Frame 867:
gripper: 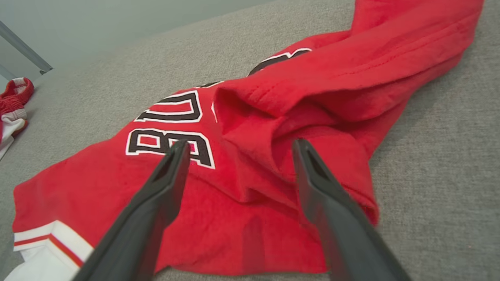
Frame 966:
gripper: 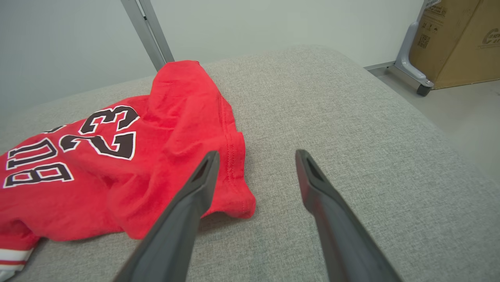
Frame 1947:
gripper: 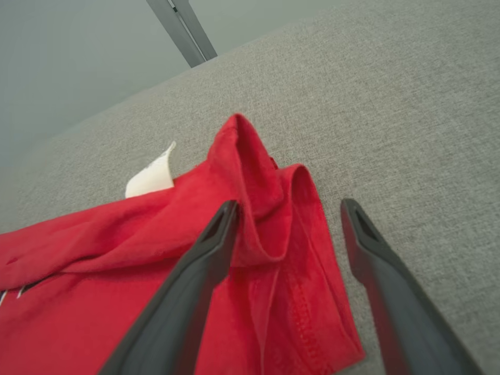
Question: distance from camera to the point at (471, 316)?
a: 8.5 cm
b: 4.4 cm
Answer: a

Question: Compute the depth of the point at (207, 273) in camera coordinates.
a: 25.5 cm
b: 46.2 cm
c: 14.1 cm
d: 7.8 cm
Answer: d

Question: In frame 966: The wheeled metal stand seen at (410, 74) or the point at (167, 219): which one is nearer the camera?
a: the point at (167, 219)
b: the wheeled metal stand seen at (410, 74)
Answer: a

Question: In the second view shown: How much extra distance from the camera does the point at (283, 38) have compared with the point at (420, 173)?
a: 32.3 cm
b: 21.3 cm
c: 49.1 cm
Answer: c

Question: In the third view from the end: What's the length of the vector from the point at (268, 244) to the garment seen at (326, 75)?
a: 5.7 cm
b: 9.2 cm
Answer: b

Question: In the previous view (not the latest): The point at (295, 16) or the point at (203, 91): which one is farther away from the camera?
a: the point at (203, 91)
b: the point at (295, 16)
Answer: b

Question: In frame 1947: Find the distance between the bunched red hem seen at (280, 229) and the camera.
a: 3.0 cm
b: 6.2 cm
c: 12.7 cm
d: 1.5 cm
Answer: c

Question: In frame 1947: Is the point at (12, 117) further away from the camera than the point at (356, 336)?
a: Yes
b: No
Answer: a

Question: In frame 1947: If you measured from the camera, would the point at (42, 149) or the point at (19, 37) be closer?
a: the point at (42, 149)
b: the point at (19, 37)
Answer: a

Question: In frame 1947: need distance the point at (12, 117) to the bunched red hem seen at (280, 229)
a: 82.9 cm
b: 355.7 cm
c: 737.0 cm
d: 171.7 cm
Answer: a

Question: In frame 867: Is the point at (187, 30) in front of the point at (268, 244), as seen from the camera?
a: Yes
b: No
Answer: b

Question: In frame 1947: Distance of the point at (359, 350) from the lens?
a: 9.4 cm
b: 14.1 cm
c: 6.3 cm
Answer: a

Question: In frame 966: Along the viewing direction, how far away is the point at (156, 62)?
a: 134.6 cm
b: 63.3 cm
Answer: b

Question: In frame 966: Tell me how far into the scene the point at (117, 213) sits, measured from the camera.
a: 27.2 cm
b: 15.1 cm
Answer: b

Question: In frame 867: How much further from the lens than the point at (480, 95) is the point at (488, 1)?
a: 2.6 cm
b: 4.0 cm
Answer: b

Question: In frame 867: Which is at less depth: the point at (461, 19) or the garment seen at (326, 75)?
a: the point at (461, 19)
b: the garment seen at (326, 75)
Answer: b

